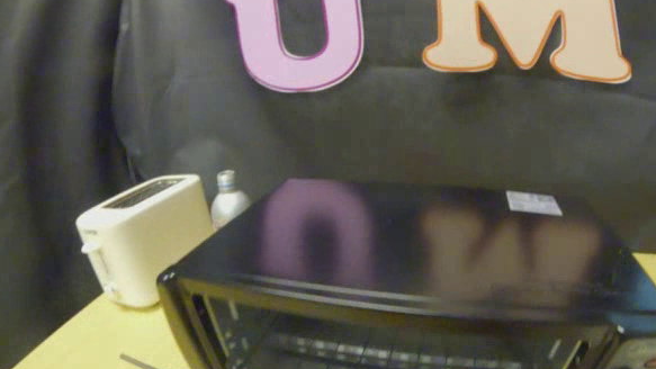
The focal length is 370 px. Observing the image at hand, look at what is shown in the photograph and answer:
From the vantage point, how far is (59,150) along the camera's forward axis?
0.679 meters

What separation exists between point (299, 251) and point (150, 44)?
0.795 m

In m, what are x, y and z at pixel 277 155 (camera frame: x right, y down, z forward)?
(-0.103, -0.069, 0.747)

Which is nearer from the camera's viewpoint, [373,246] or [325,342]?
[373,246]

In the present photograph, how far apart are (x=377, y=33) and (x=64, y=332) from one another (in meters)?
0.729

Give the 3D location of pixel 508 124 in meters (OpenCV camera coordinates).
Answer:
(0.296, -0.126, 0.562)

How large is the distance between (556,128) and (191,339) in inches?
24.04

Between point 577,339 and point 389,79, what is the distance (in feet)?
1.856

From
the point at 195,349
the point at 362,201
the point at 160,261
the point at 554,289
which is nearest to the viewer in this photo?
the point at 554,289

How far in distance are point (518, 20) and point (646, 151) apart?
335 mm

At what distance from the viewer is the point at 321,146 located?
2.329 ft

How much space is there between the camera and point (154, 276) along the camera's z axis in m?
0.444

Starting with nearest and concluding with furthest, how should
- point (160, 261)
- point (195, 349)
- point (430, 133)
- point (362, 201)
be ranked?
1. point (195, 349)
2. point (362, 201)
3. point (160, 261)
4. point (430, 133)

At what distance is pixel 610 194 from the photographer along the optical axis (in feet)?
1.680

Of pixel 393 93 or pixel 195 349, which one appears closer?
pixel 195 349

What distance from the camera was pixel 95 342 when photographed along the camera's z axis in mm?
368

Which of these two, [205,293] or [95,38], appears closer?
[205,293]

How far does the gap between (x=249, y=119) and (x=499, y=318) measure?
68.4cm

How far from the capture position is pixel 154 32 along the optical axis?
28.89 inches

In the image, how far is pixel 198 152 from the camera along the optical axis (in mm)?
804

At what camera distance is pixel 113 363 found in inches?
13.05

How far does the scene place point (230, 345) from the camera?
239mm

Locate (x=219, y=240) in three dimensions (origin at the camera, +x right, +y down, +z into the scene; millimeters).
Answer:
(-75, 42, 245)
